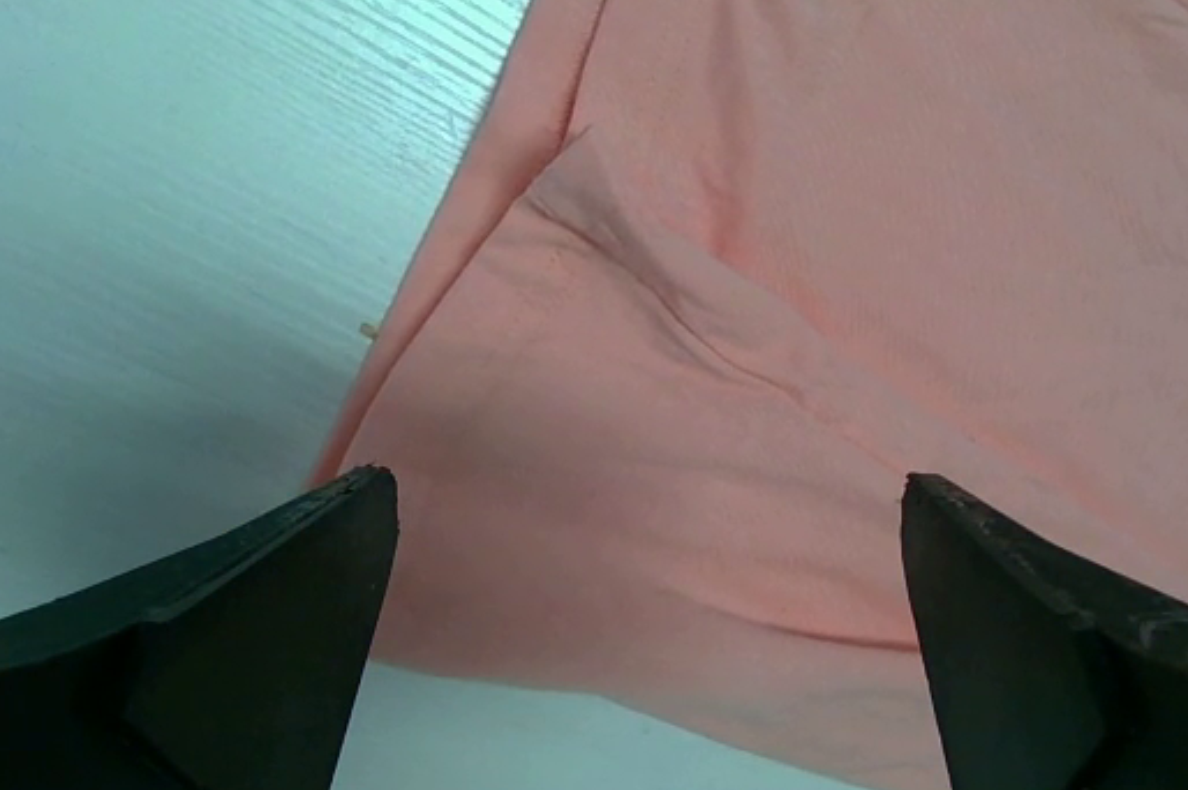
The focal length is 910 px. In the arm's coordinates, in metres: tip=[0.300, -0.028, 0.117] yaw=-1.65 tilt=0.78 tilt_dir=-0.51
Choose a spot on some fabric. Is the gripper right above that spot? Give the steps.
Fabric: pixel (886, 162)
Going straight down, the gripper lands at: (513, 383)
Gap right in the picture ≈ 0.113 m
Gap up in the picture ≈ 0.059 m
Picture right, in the arm's axes = (cos(yaw), sin(yaw)) = (cos(-1.65), sin(-1.65)) = (-0.079, -0.997)
Picture up, in the arm's axes = (-sin(yaw), cos(yaw)) = (0.997, -0.079)
Move = gap right × picture right + gap up × picture up = 0.113 × (-0.079, -0.997) + 0.059 × (0.997, -0.079) = (0.050, -0.117) m
Goal = tip + move = (0.300, -0.028) + (0.050, -0.117) = (0.350, -0.145) m
Length of the move = √(0.050² + (-0.117)²) = 0.127 m
Lined up (within 0.02 m)? 0.127 ≥ 0.02, so no
